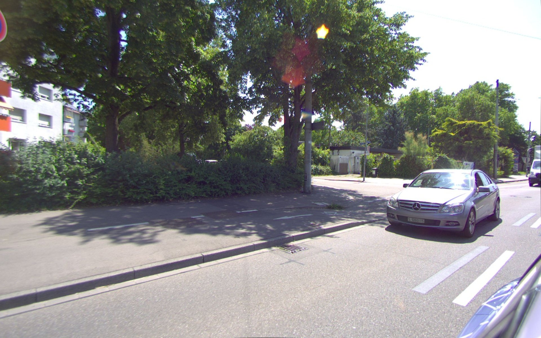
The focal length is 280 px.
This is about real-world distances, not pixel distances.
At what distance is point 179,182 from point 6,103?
73.7 feet

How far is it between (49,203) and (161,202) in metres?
2.77

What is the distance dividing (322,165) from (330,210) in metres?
23.8

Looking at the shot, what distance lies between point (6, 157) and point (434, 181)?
447 inches

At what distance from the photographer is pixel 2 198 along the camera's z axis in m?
6.76

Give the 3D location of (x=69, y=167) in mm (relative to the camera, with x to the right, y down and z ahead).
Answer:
(-5386, 41, 7639)

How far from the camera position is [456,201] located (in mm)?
6006

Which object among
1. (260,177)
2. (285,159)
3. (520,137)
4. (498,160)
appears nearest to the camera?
(260,177)

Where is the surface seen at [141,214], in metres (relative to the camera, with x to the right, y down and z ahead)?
(-3.10, 1.15, 6.91)

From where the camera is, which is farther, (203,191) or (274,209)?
(203,191)

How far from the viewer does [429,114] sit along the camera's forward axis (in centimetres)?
6929

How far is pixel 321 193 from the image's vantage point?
42.5ft

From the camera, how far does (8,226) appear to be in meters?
5.49

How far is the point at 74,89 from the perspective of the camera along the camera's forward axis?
11869 mm

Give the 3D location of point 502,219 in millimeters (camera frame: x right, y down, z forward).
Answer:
(6696, 1467, 7937)

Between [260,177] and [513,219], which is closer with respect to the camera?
[513,219]

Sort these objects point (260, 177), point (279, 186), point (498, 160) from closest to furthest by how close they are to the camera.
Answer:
point (260, 177) < point (279, 186) < point (498, 160)

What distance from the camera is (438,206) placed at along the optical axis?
6056 millimetres

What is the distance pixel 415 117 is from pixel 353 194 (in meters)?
70.1

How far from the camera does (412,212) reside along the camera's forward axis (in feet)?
20.9

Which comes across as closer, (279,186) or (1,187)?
(1,187)

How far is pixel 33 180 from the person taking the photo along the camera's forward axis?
6.89 metres

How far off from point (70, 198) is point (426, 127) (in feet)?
256
